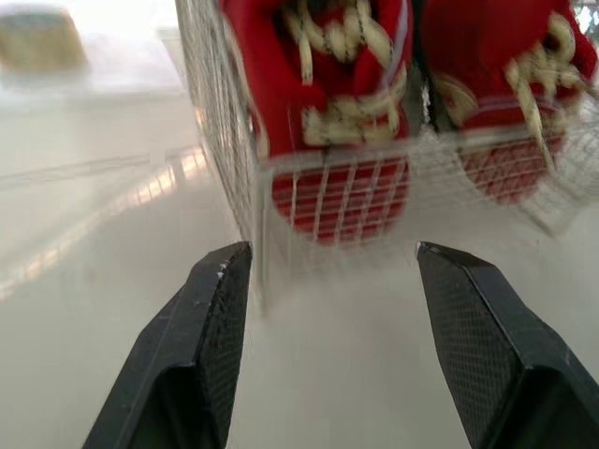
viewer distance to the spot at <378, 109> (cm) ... 13
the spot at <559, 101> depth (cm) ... 17
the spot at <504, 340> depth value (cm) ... 6
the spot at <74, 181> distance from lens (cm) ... 30
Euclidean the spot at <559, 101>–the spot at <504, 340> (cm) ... 16
